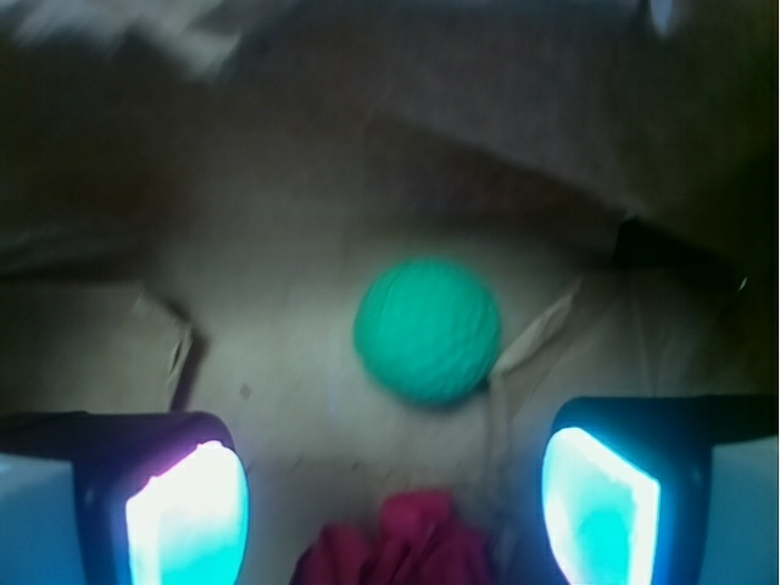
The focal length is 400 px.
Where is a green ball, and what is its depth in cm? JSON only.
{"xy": [427, 330], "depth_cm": 10.1}
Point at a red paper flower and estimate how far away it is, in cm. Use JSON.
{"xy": [396, 541], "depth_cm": 9.8}
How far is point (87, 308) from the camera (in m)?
0.14
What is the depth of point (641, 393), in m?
0.12
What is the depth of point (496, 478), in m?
0.12
